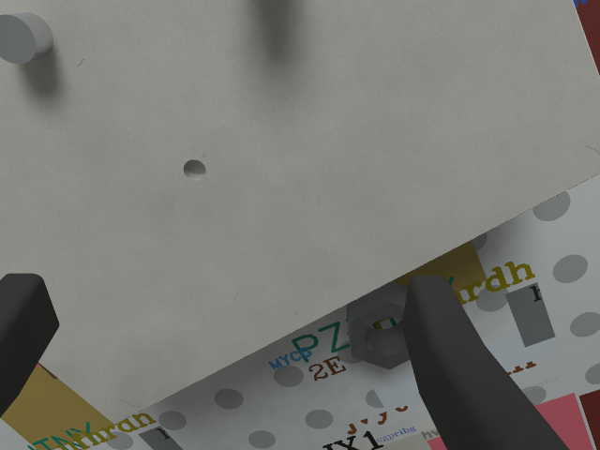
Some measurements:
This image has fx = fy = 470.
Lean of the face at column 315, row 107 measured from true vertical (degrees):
90°
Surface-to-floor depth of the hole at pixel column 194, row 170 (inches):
0.2 in
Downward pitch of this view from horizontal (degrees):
62°
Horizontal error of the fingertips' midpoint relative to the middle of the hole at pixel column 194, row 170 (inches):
0.8 in
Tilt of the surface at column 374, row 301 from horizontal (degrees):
90°
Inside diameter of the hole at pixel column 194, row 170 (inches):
0.3 in
